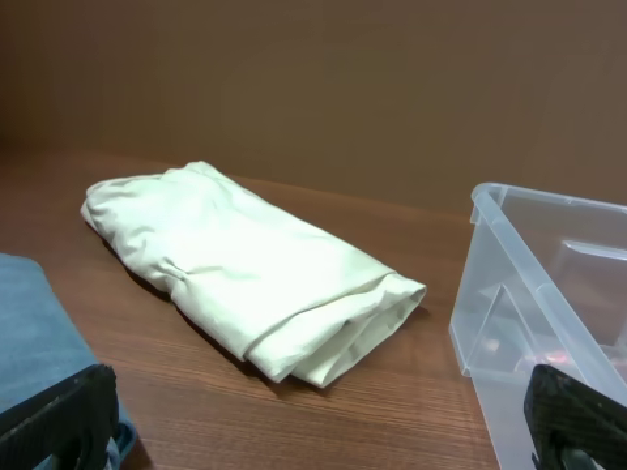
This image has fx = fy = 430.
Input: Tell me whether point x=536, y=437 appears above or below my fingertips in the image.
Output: below
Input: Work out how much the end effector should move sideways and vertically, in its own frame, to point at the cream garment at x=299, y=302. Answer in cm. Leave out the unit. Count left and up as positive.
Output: [1.9, -11.9]
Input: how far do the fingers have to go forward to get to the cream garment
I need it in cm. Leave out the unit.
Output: 20.3
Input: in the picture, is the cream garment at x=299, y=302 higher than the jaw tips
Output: yes
